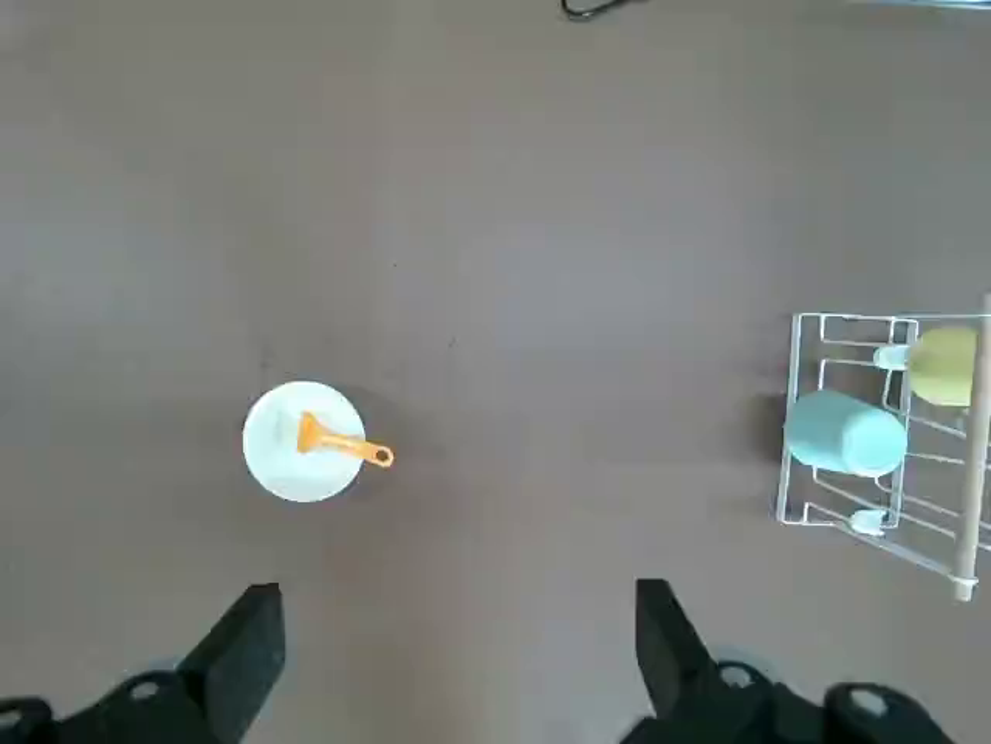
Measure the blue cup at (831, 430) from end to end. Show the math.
True size ≈ 11.6 cm
Opposite edges: (785, 421), (905, 445)
Size in the image = √((905 − 785)² + (445 − 421)²) = 122 px
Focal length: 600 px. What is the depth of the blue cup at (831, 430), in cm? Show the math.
Depth = focal length × true size ÷ size in the image = 600 × 11.6 ÷ 122 = 57.0 cm
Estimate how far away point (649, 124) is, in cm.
63.0
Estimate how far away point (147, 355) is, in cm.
62.1
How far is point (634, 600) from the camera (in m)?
0.663
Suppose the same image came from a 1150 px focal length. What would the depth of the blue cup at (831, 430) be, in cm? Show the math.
Depth = focal length × true size ÷ size in the image = 1150 × 11.6 ÷ 122 = 109.3 cm
